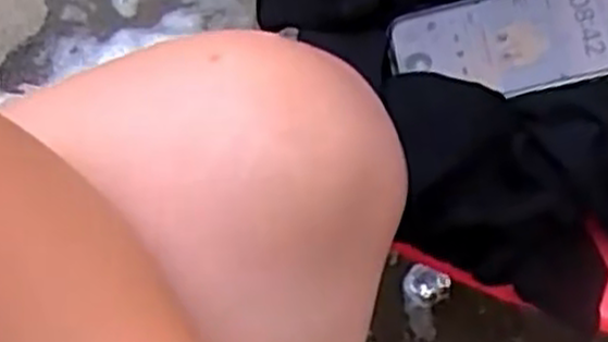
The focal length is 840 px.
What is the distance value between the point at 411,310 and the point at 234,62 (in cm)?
48.5

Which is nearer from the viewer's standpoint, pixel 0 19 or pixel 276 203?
pixel 276 203

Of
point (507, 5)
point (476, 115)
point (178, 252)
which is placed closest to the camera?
point (178, 252)

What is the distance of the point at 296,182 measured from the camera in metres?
0.299

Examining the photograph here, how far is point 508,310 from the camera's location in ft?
2.504

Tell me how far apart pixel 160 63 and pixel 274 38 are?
4.7 cm

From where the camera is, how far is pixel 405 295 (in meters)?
0.759

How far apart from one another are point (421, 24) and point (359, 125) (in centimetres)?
22.3

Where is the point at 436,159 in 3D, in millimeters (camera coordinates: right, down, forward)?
(71, -6, 450)

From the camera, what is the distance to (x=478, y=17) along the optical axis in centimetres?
52.3

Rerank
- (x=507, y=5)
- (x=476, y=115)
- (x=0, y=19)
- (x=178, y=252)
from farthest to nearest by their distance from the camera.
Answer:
(x=0, y=19) → (x=507, y=5) → (x=476, y=115) → (x=178, y=252)

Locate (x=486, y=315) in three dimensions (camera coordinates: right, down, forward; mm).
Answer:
(165, 130, 764)

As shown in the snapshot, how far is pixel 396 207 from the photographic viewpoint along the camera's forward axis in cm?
35.4

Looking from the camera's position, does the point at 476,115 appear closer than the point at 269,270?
No

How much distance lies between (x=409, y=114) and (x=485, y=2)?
116mm

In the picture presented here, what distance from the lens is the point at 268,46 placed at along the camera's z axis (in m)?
0.329

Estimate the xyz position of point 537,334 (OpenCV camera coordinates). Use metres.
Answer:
(0.206, 0.144, 0.747)

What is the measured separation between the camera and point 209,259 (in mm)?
299

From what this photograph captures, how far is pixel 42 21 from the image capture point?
36.60 inches

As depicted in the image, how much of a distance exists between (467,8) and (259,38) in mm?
231

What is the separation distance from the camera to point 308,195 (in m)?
0.303

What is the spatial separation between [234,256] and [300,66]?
7.8cm

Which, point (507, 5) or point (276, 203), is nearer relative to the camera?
point (276, 203)
